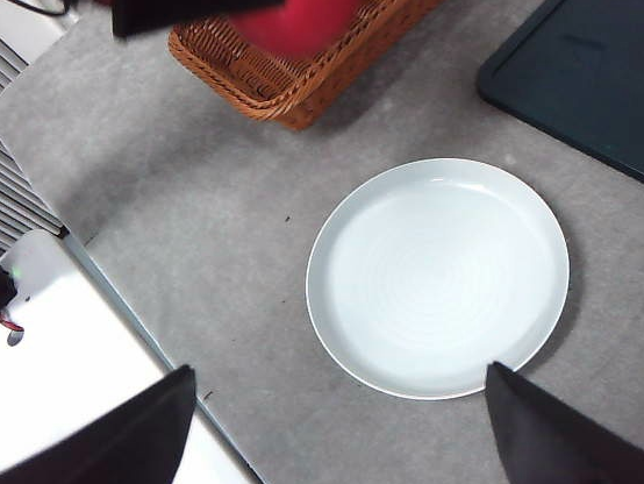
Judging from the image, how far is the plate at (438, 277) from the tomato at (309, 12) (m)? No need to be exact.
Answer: 0.20 m
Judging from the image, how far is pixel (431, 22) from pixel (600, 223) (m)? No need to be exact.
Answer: 0.26 m
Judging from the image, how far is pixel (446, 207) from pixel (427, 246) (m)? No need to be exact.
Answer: 0.04 m
